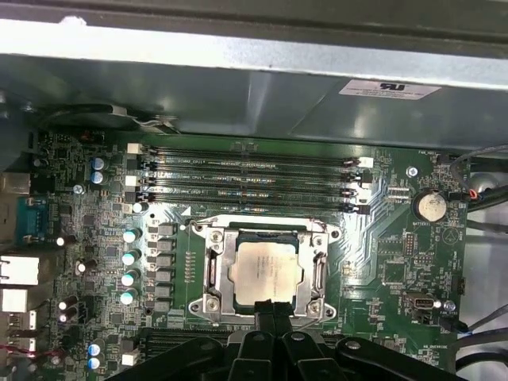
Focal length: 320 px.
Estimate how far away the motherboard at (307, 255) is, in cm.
22.7
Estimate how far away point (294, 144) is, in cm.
21.8
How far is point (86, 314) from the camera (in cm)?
20.9
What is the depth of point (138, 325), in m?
0.219
